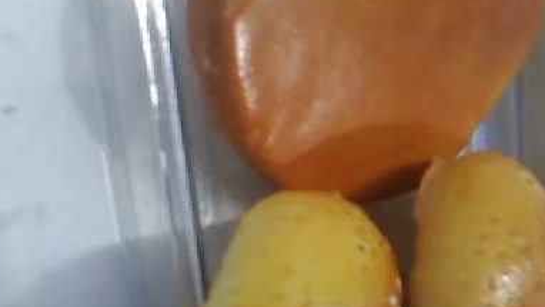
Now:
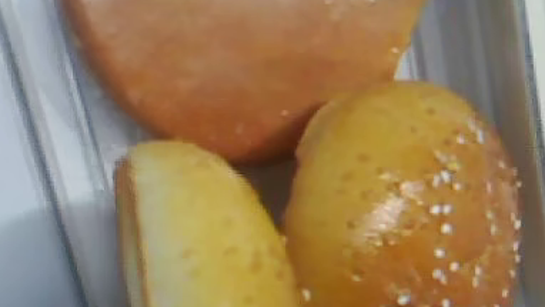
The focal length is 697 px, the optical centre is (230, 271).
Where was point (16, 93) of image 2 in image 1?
[110, 125]
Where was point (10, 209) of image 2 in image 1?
[87, 244]
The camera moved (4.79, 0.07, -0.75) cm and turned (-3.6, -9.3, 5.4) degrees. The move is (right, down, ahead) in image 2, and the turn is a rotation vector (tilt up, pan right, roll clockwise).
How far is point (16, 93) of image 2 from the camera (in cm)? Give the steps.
In image 1: (110, 125)
Lens distortion: small
Corrected for the turn = (110, 125) rotated by (3.6, 9.3, -5.4) degrees = (208, 88)
Parallax in x = 208 - 16 = 192 px
Pixels from centre = 208 - 230 = -22 px
Depth = (focal length * move right - pixels from centre * move ahead) / parallax = (697 * 4.79 - (-22) * (-0.75)) / 192 = (3338.63 - 16.5) / 192 = 3322.13 / 192 = 17.3 cm
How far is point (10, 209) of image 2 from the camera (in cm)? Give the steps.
In image 1: (87, 244)
Lens distortion: small
Corrected for the turn = (87, 244) rotated by (3.6, 9.3, -5.4) degrees = (198, 209)
Parallax in x = 198 - 10 = 188 px
Pixels from centre = 198 - 230 = -32 px
Depth = (focal length * move right - pixels from centre * move ahead) / parallax = (697 * 4.79 - (-32) * (-0.75)) / 188 = (3338.63 - 24) / 188 = 3314.63 / 188 = 17.6 cm
